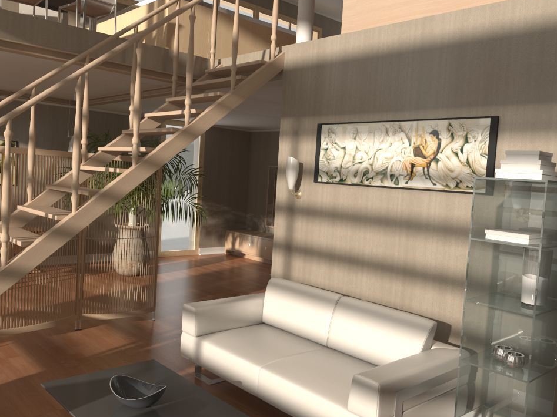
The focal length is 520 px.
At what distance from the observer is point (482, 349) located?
9.38ft

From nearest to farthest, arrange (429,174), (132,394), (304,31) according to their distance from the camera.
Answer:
(132,394) < (429,174) < (304,31)

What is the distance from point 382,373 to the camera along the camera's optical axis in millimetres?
2630

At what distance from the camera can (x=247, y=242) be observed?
9417mm

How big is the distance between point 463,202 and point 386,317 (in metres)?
0.90

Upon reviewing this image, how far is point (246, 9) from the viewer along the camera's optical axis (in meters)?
9.89

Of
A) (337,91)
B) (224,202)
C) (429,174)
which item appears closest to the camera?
(429,174)

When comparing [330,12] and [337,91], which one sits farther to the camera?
[330,12]

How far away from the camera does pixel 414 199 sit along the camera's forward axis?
3634mm

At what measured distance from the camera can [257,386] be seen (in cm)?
317

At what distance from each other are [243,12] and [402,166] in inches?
283

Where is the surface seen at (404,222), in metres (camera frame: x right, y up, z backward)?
(0.90, -0.10, -3.70)

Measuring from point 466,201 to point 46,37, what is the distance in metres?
3.53

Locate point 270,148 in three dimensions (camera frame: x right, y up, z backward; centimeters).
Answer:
(-14, 113, -982)

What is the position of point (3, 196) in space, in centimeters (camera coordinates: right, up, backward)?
(-169, 7, -323)

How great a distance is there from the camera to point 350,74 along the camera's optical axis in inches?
160

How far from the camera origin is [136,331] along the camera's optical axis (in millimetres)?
4926

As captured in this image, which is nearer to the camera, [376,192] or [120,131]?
[376,192]

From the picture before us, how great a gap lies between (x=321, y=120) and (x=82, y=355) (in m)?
2.72

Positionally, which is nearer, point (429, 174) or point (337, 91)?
point (429, 174)

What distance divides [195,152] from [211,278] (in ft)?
9.23

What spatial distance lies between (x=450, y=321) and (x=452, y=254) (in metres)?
0.45

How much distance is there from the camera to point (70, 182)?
440 cm
